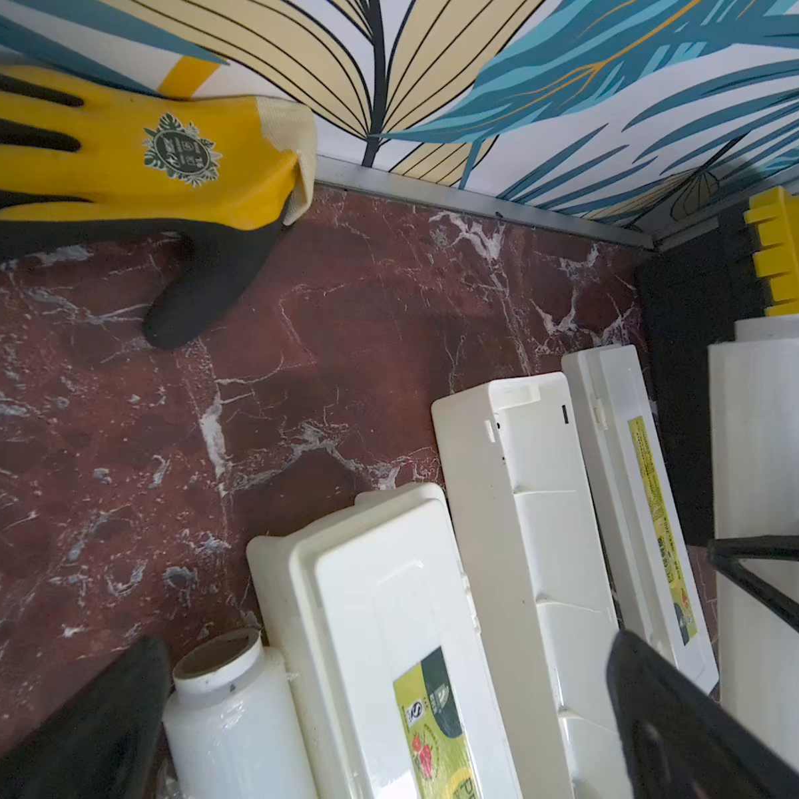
> Is the glove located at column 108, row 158 to your left, gripper-wise? True or false?
true
> wrist camera vertical offset from the gripper's centerline to the glove
Roughly is fine. Write numbers in words.
up by nine centimetres
> How far is the glove in front of your fingers, counting only the direction they point? Roughly is fine. Write numbers in words.
nineteen centimetres
